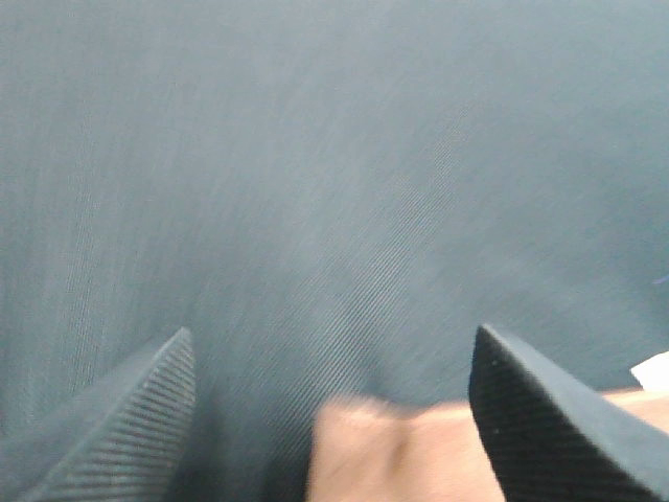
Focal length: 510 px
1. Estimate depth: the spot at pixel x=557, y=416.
From the viewpoint of this photo, the spot at pixel x=557, y=416 is 3 in away.
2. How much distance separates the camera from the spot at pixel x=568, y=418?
The camera sees the spot at pixel x=568, y=418 at a depth of 3 in.
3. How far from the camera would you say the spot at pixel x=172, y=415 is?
In this image, the depth of the spot at pixel x=172, y=415 is roughly 4 in.
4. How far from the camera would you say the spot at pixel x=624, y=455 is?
Judging by eye, the spot at pixel x=624, y=455 is 3 in from the camera.
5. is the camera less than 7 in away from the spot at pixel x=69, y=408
Yes
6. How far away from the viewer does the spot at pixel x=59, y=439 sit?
Measured from the camera, the spot at pixel x=59, y=439 is 3 in away.
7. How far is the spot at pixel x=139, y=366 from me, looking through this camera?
From where the picture was taken, the spot at pixel x=139, y=366 is about 4 in away.
